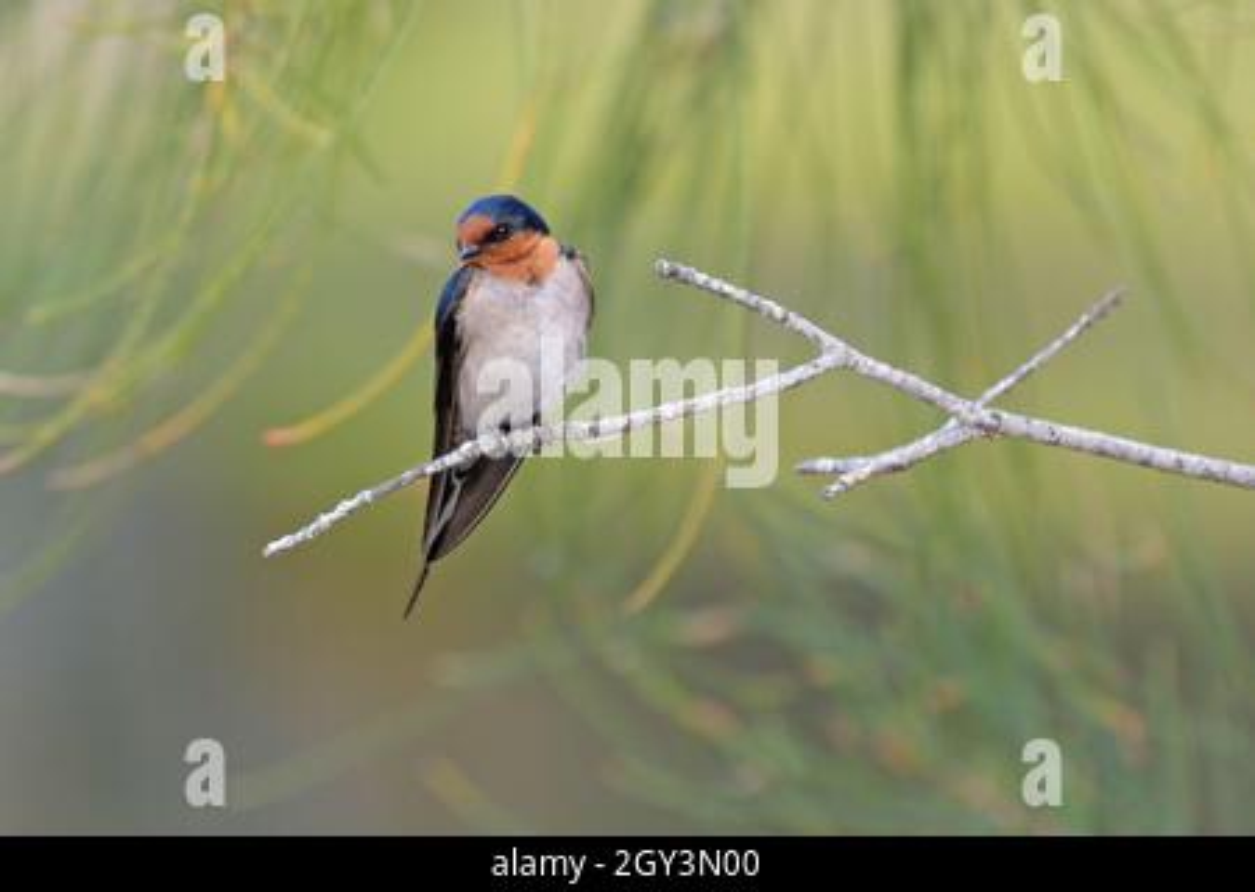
[request] Determine whether the spot at pixel (x=740, y=193) is located at a distance greater than 0.5 metres from the camera.
[reply] Yep
[request] The perched bird vs the thin twig near (x=952, y=427), which is nearer the lens?
[reply] The thin twig
[request] Judge whether the spot at pixel (x=87, y=93) lies more than 0.8 metres away from the camera.
[reply] Yep
